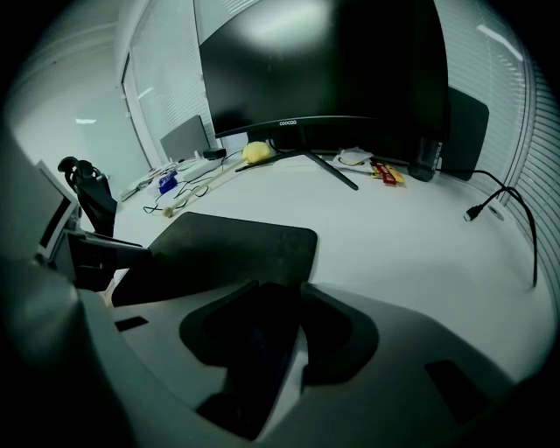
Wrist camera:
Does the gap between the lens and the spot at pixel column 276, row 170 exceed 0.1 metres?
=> Yes.
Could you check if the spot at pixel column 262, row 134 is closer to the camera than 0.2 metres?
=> No.
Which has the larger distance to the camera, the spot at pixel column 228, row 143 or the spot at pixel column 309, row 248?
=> spot at pixel column 228, row 143
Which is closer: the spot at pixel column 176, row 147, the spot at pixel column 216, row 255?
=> spot at pixel column 216, row 255
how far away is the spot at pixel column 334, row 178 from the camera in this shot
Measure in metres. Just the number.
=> 0.254
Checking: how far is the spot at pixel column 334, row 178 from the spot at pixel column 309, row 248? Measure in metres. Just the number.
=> 0.186
